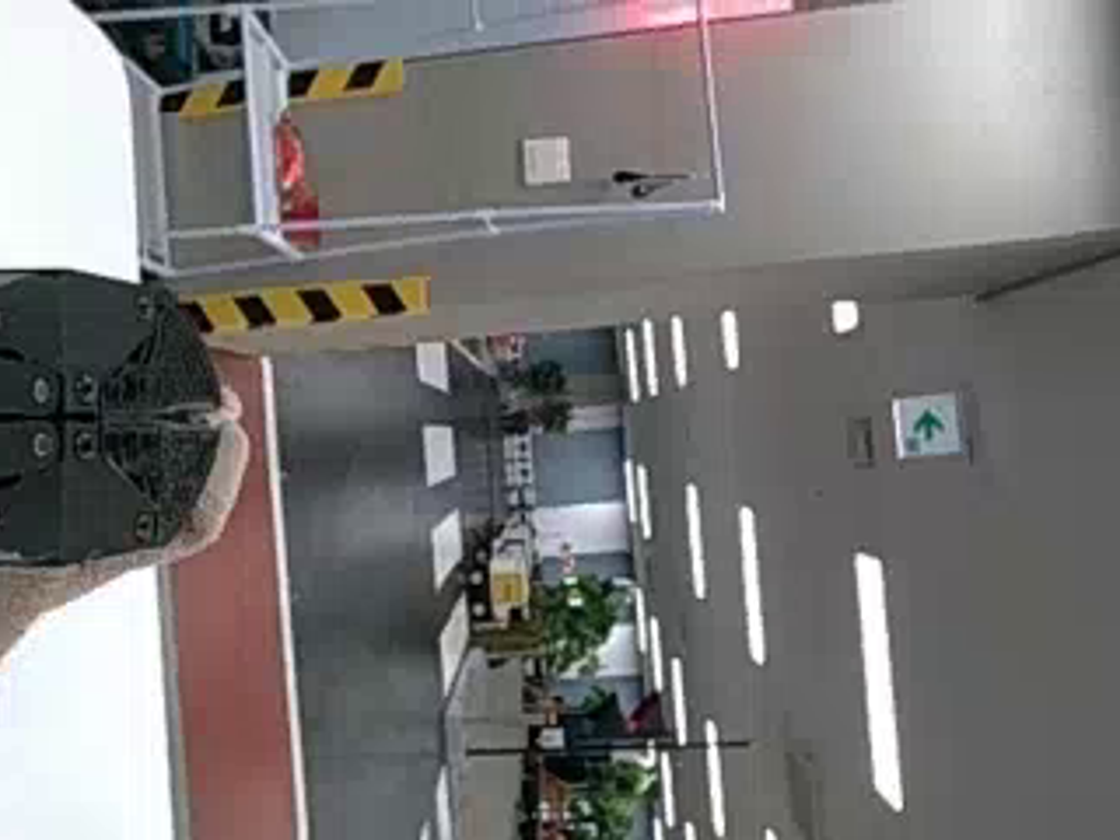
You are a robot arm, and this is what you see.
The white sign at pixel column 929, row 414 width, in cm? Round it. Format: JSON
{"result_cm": 23}
